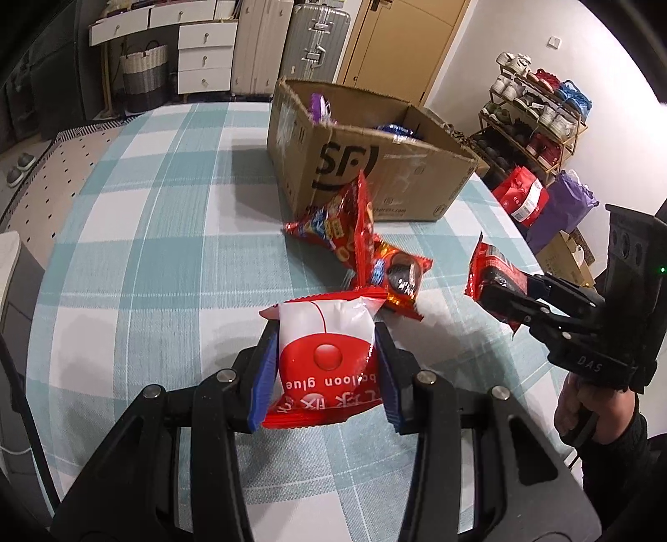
<question>How far from the flatter cookie packet @ (x=396, y=275) is the red packet @ (x=486, y=267), in millimeters? Just the number.</question>
<answer>88</answer>
<question>Let me know the depth of point (x=541, y=234). Use millimeters. Just the number.</question>
<answer>1152</answer>
<question>Need depth of the red packet @ (x=486, y=267) from the camera. Use millimeters. Just the number.</question>
<answer>194</answer>
<question>Seen from the camera, which is farther off, point (x=299, y=227) or point (x=352, y=393)?</question>
<answer>point (x=299, y=227)</answer>
